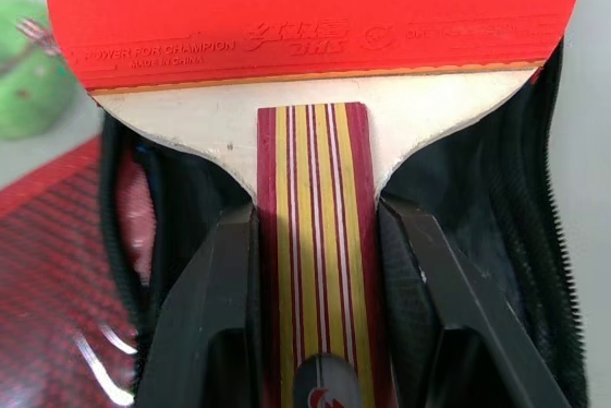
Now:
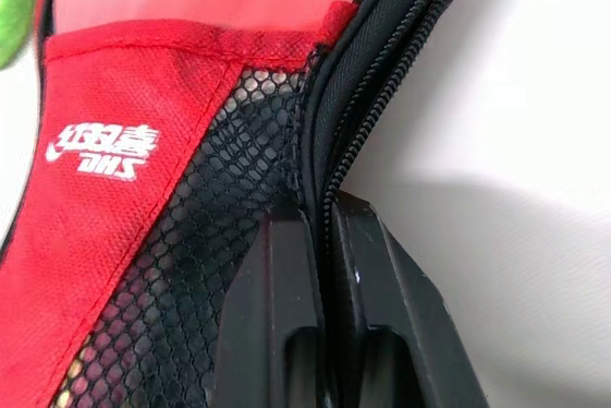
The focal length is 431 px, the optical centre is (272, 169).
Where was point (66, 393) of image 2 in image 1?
out of view
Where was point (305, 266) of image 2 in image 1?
on the gripper
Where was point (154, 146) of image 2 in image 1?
hidden
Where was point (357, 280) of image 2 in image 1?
on the gripper
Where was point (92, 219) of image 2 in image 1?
hidden
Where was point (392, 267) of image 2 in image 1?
on the gripper
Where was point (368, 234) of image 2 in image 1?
on the gripper
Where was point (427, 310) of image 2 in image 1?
on the gripper
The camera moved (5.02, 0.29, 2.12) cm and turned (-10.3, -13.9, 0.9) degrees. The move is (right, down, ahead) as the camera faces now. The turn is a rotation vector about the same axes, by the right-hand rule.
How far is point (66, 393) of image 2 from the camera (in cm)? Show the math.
In image 1: out of view, so can't triangulate
Depth ≈ 10.1 cm
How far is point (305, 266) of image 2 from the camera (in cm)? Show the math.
In image 1: it moves with the camera, so can't triangulate
Depth ≈ 6.8 cm
